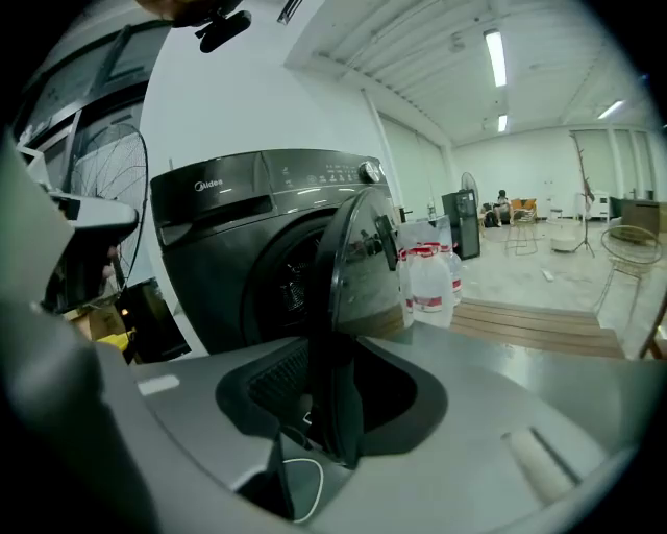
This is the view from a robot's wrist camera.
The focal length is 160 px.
point 469,249 observed depth ... 6 feet
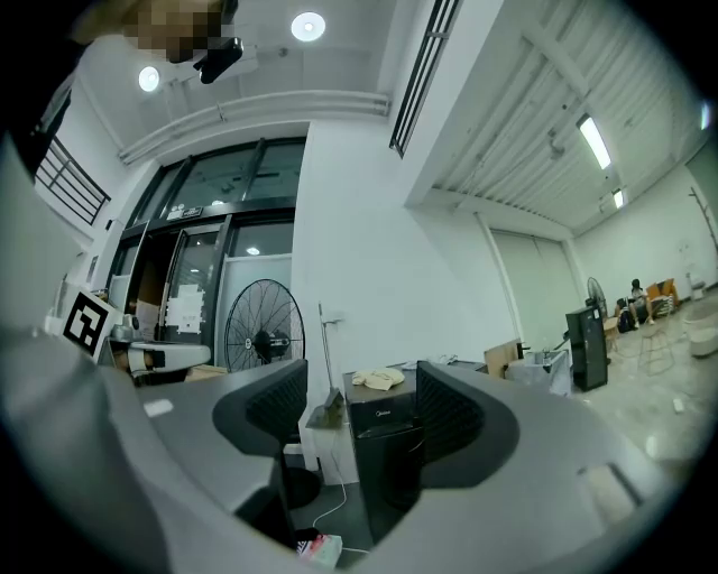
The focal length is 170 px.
point 447,157 observed depth ... 4 feet
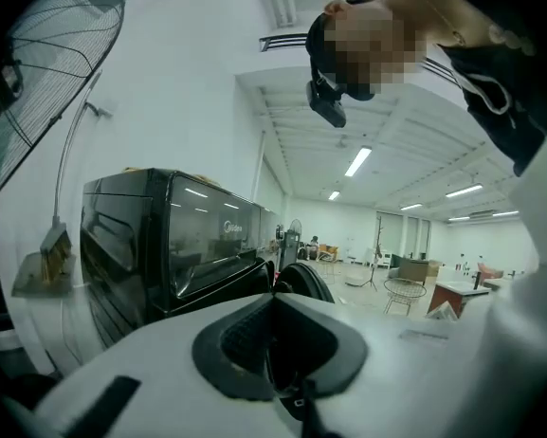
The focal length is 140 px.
point 315,222 observed depth ... 17 feet
